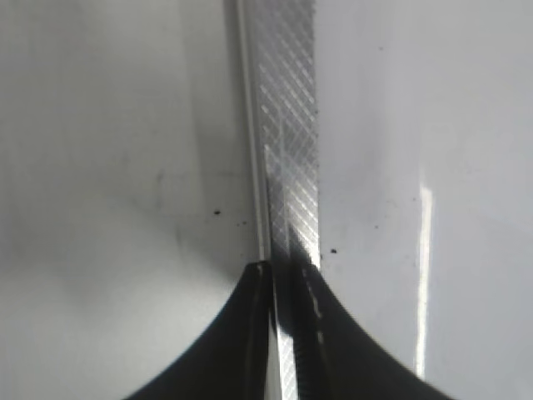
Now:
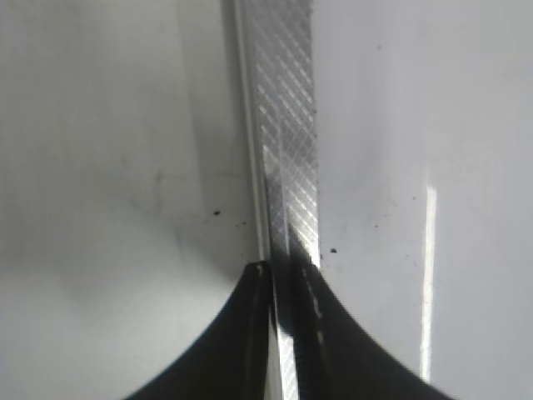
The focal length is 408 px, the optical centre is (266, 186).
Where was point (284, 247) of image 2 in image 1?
[284, 247]
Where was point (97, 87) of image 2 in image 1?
[99, 85]
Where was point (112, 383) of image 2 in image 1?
[110, 383]
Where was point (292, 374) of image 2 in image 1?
[291, 374]
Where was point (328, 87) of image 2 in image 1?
[329, 87]
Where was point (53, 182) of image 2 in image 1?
[53, 180]
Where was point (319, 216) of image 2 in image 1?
[319, 216]
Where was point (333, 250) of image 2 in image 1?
[333, 250]
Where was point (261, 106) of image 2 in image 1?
[263, 105]
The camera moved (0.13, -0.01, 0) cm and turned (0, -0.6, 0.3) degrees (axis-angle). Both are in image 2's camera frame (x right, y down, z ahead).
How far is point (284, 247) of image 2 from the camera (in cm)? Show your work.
In image 1: (284, 247)
Lens distortion: small
With the camera's turn undone = (284, 247) rotated by (0, 0.6, -0.3) degrees = (289, 247)
Shift in x = 289 - 284 = 5 px, too small to triangulate
Depth: about 11.2 cm
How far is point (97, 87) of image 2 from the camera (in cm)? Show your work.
In image 1: (99, 85)
Lens distortion: small
With the camera's turn undone = (99, 85) rotated by (0, 0.6, -0.3) degrees = (103, 86)
Shift in x = 103 - 97 = 6 px, too small to triangulate
Depth: about 9.9 cm
